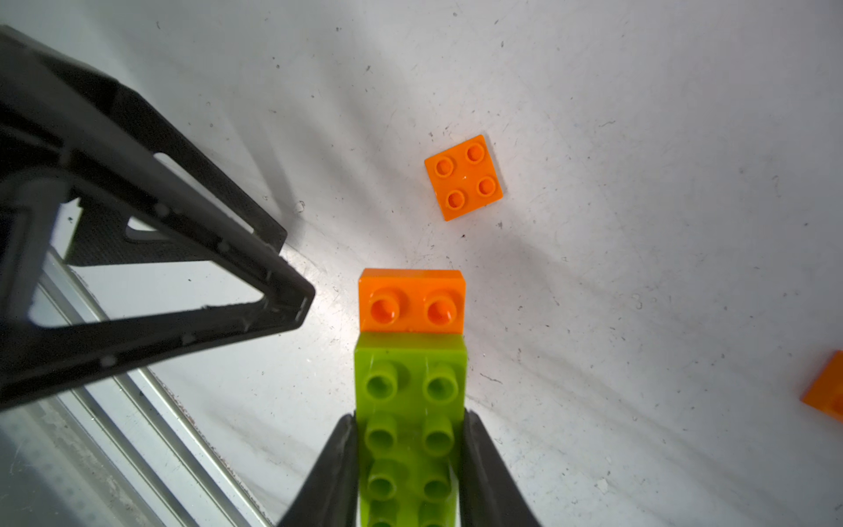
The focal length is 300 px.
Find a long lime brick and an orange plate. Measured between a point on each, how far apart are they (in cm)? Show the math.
Long lime brick: at (410, 411), depth ≈ 8.3 cm
Orange plate: at (412, 301), depth ≈ 8.8 cm
Gap in the image plane ≈ 2.8 cm
Depth gap = 8.8 - 8.3 = 0.5 cm
Total distance = √(gap in the image plane² + depth gap²) = √(2.8² + 0.5²) = 2.8 cm
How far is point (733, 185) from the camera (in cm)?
15.2
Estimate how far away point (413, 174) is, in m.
0.161
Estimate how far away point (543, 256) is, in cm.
16.1
